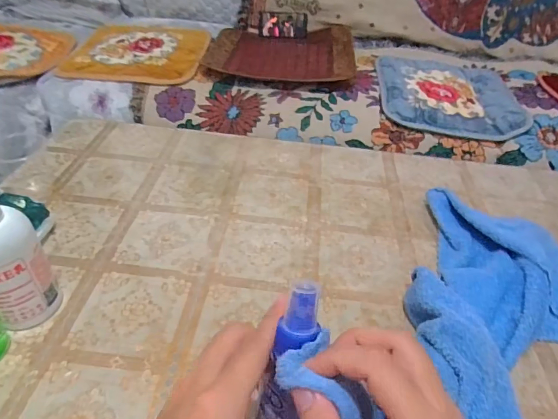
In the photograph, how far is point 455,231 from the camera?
516 millimetres

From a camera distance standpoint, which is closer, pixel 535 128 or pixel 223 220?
pixel 223 220

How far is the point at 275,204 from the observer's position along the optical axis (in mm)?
557

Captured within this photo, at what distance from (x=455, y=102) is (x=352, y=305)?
2.630ft

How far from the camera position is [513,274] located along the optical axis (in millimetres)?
448

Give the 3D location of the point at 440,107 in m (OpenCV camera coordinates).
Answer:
(0.404, -0.255, 1.003)

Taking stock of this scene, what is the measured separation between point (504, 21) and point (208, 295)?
1278mm

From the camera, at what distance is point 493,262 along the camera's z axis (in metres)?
0.470

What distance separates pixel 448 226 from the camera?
521 millimetres

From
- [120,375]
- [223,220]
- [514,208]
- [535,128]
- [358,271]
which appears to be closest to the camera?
[120,375]

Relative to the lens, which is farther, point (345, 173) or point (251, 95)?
point (251, 95)

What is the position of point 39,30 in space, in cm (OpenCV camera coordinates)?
(-74.7, -55.8, 124.6)

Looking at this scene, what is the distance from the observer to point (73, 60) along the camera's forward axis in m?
1.104

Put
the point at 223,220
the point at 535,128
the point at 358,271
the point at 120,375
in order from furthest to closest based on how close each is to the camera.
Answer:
the point at 535,128 → the point at 223,220 → the point at 358,271 → the point at 120,375

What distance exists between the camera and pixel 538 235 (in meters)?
0.482

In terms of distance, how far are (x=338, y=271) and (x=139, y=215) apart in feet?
0.876

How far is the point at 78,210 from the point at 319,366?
1.410 ft

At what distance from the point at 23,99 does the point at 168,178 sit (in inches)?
26.74

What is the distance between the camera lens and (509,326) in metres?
0.390

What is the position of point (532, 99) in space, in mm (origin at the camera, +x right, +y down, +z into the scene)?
(668, -290, 1054)

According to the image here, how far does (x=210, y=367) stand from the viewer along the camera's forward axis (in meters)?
0.240

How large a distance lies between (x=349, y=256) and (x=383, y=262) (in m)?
0.042

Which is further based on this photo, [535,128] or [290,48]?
[290,48]
